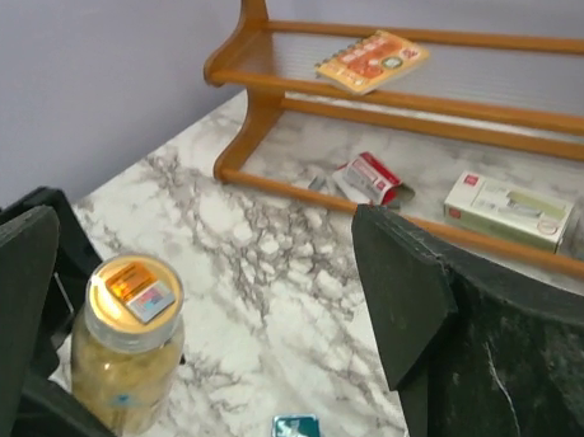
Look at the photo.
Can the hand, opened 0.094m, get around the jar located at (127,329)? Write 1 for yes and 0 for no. 1
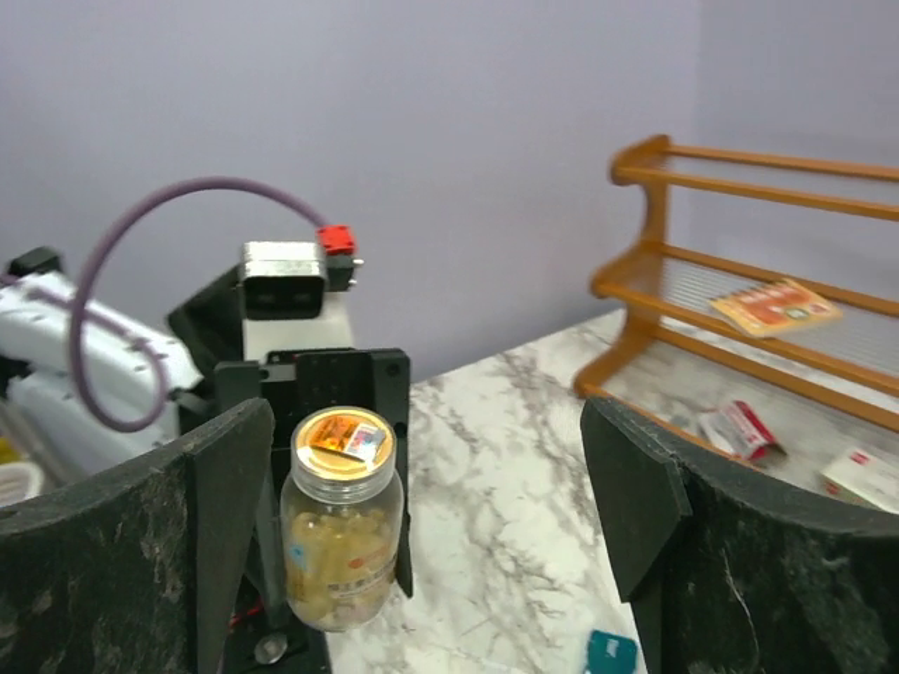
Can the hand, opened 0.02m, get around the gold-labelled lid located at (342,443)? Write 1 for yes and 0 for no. 0
